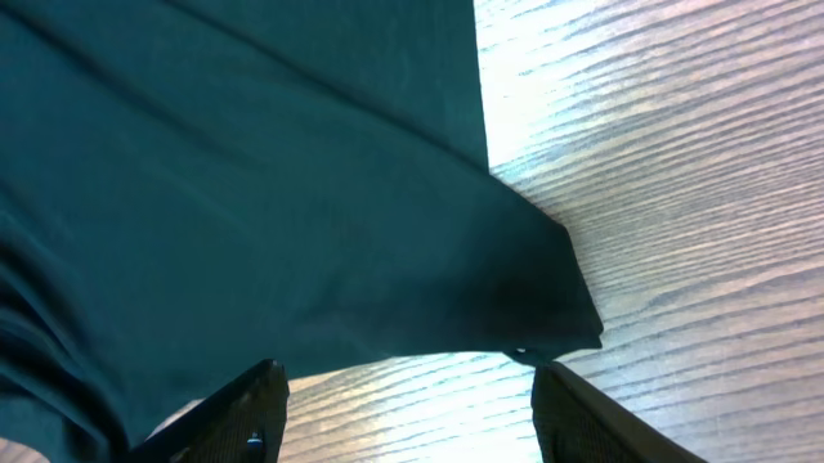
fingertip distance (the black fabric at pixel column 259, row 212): 20.2 cm
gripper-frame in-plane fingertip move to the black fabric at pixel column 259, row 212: 9.6 cm left / 3.0 cm down
